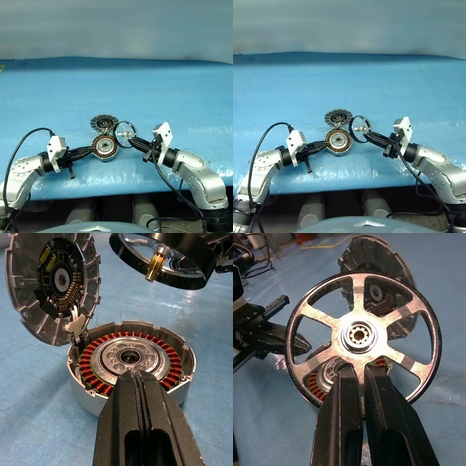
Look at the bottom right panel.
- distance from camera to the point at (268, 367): 28 centimeters
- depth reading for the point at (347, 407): 7 centimeters
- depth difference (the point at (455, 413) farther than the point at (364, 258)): 4 centimeters
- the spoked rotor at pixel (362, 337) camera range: 10 centimeters
